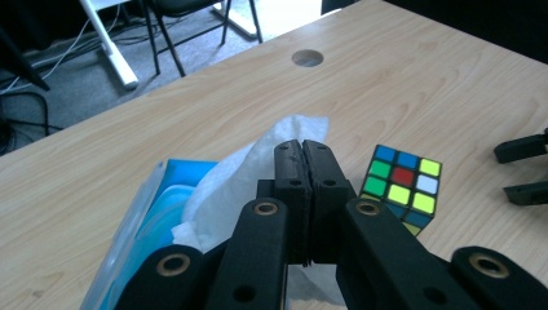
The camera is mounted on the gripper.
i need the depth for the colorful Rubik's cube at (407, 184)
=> 22.4cm.
